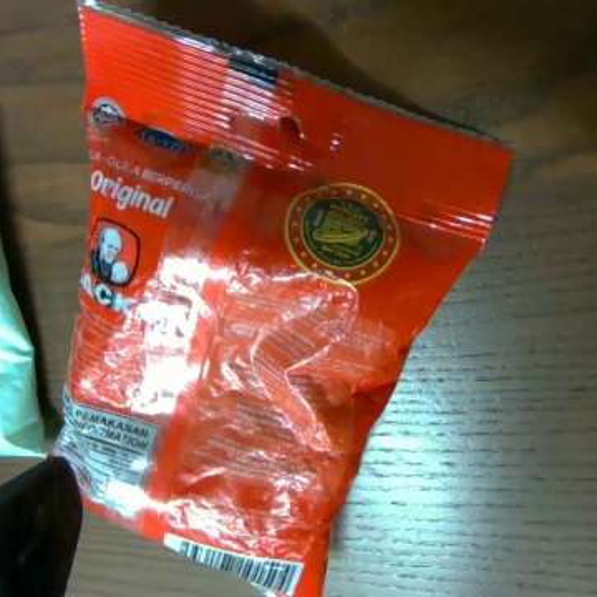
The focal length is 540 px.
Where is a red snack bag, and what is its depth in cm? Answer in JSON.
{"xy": [297, 204], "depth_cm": 13.6}
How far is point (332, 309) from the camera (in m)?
0.137
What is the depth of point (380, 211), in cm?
13.6
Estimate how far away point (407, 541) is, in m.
0.186
